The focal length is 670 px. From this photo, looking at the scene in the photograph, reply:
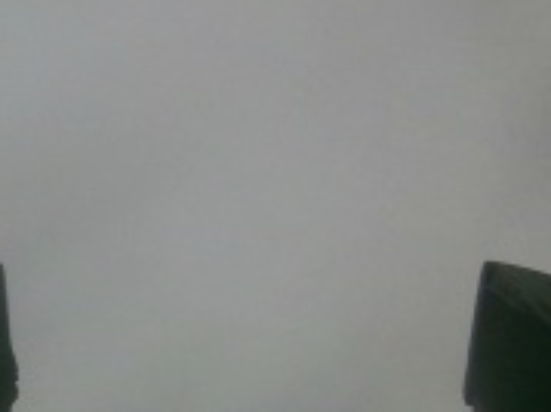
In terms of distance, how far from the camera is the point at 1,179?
20.7 cm

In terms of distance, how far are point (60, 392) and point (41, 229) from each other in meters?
0.052

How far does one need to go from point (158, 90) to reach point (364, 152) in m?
0.085

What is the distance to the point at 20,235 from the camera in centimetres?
20.2

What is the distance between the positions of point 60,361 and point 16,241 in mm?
41

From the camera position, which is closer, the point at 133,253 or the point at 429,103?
the point at 133,253

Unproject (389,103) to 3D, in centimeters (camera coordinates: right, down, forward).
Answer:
(4.5, -4.2, 29.0)

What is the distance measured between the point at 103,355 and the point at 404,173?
143mm

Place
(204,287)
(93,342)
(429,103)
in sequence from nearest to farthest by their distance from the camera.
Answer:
(93,342) → (204,287) → (429,103)

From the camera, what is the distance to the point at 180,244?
0.733 ft

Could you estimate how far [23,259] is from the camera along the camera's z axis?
199 millimetres

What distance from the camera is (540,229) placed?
0.968 ft

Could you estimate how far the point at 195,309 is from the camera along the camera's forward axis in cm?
21.6

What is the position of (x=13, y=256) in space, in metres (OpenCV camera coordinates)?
(-0.081, 0.016, 0.198)

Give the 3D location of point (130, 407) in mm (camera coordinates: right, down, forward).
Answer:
(-44, 61, 194)

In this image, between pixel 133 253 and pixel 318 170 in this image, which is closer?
pixel 133 253

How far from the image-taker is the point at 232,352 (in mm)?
215

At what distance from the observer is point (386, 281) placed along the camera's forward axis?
9.92 inches

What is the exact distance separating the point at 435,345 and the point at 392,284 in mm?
27

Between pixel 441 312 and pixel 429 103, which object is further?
pixel 429 103

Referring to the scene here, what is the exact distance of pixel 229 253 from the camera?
230mm

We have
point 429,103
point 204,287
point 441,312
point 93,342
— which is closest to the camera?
point 93,342

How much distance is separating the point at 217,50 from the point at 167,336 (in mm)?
116
